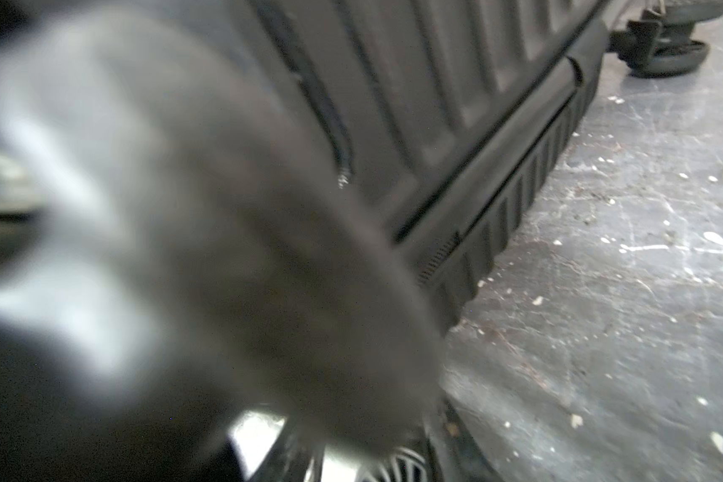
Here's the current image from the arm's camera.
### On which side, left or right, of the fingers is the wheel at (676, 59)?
right

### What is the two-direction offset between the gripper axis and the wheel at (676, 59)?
right: 9.8 in, up: 4.0 in

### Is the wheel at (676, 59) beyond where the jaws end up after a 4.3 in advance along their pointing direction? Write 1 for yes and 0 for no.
1

